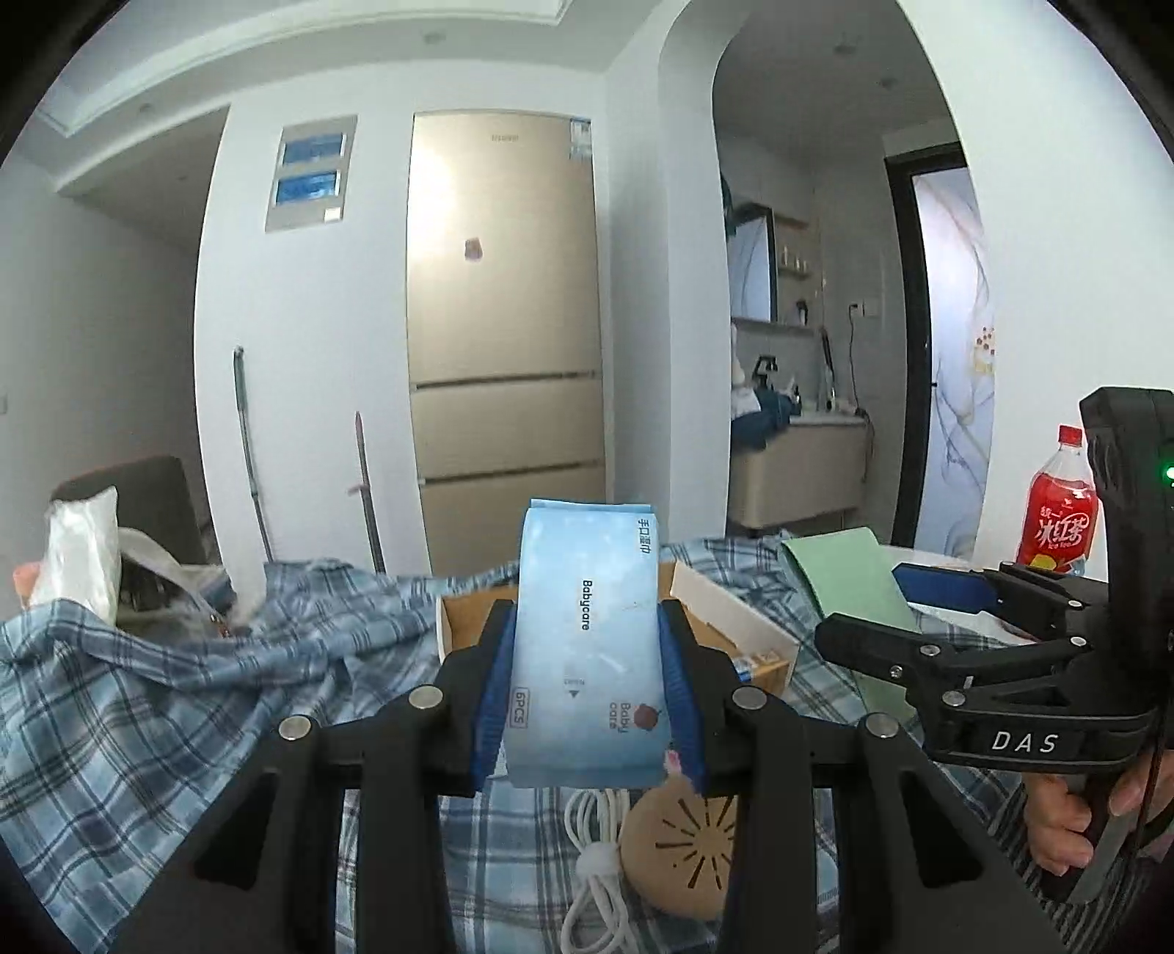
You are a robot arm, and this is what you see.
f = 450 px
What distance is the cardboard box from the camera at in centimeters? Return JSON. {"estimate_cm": 26.2}
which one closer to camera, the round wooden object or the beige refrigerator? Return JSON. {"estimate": "round wooden object"}
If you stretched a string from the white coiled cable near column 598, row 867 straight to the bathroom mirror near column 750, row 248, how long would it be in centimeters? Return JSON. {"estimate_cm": 244.0}
